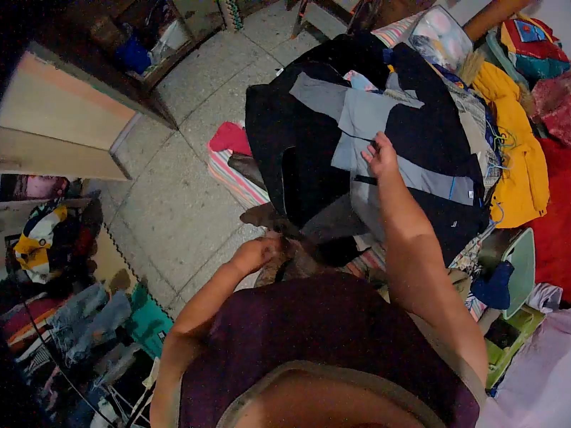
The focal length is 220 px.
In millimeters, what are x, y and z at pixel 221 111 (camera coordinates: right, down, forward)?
(-435, -660, 1286)

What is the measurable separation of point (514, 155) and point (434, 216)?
0.446 meters

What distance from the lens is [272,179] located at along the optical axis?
2.335 feet

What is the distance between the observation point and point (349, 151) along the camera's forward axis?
2.082 feet

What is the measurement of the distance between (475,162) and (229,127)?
821 mm

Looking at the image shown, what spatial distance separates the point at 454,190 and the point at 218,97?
144.1cm

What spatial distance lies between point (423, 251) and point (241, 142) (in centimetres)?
61.8

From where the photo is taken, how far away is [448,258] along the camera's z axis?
553mm

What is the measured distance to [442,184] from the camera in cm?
51.8

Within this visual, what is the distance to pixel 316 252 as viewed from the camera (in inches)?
31.48

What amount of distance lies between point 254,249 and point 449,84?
0.772 metres

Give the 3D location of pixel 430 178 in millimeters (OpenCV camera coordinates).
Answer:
(421, -109, 538)

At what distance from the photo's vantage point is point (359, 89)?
60.4cm

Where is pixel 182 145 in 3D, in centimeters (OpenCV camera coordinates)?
(-71.6, -46.1, 133.7)

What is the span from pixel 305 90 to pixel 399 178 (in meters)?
0.417

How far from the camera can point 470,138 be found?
445mm

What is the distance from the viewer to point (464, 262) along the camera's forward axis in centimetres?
69.9

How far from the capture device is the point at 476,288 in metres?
0.705
